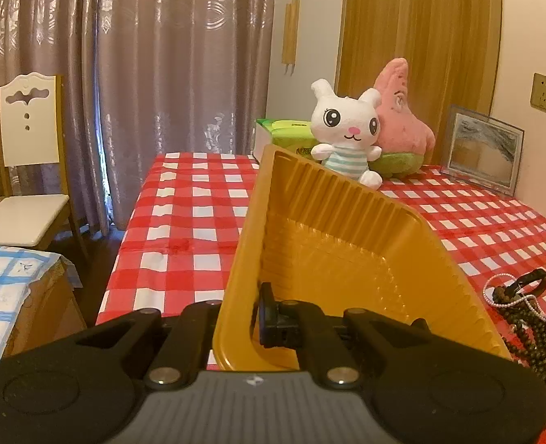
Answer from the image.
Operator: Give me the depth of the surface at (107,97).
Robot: 1193mm
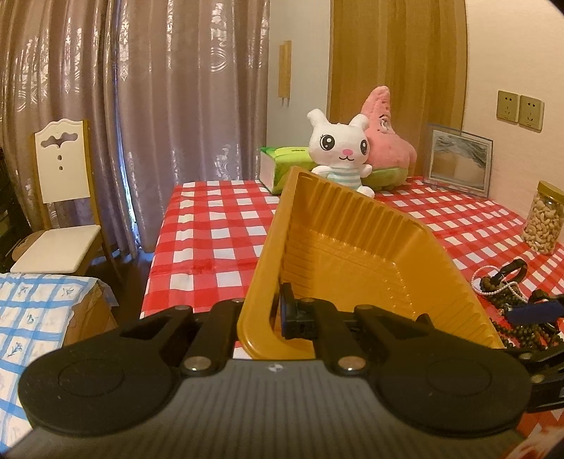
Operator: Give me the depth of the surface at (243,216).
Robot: 441mm
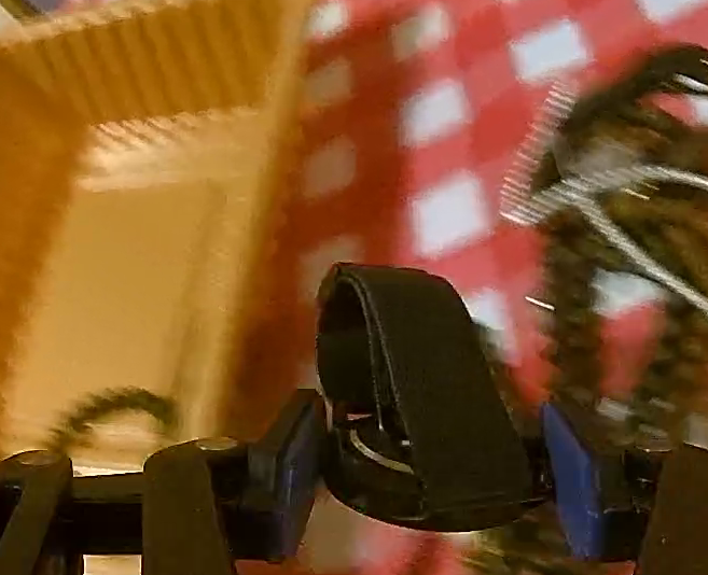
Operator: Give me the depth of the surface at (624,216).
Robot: 221mm
